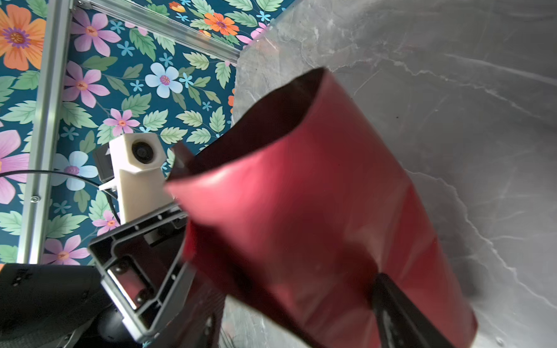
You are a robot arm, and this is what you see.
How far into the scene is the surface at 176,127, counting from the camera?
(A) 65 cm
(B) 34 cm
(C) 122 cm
A
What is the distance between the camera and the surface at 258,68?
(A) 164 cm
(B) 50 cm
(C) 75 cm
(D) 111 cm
B
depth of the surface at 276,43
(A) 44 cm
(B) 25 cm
A
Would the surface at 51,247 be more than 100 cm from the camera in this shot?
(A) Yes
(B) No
B
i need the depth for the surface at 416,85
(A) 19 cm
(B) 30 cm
A
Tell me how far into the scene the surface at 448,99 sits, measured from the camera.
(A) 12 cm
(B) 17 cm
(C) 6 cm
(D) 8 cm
B
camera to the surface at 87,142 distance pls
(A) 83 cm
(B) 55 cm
B
